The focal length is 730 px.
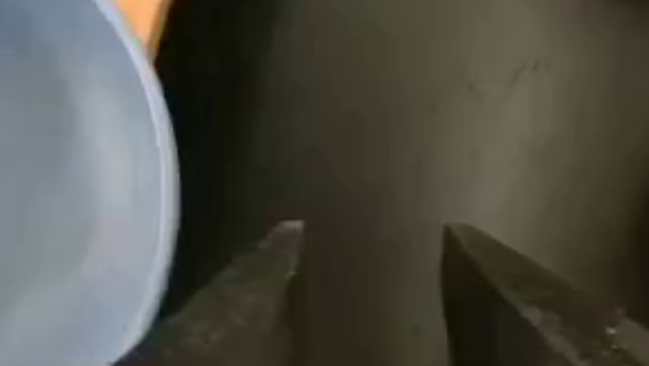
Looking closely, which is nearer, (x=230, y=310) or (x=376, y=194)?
(x=230, y=310)

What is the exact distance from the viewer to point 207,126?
0.388 meters

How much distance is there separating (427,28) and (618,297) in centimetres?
17.1

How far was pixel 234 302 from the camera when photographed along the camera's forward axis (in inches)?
3.07

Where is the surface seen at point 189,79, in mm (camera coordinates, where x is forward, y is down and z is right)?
(388, -56, -73)

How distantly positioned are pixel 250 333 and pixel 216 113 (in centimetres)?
32.6

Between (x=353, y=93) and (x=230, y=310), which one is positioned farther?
(x=353, y=93)

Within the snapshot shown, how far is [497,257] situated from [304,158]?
29.8cm

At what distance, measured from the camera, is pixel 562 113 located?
0.382 metres

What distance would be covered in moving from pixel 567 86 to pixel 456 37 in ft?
0.207

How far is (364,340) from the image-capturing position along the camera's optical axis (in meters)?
0.388

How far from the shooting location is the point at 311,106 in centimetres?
38.7

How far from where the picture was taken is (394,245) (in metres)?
0.387

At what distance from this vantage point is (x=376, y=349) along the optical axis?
1.274ft

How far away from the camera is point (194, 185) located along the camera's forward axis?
390mm

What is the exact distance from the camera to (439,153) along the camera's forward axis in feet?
1.263

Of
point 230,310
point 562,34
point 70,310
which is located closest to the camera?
point 230,310

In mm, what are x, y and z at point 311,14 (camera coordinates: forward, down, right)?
(385, -91, -8)

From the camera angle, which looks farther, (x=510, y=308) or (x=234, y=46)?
(x=234, y=46)

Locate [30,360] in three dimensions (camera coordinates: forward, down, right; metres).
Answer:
(0.244, 0.059, -0.098)

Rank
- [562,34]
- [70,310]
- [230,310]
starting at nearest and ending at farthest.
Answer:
[230,310] → [70,310] → [562,34]

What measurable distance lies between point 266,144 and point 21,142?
160mm

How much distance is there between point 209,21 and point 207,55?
1.8cm
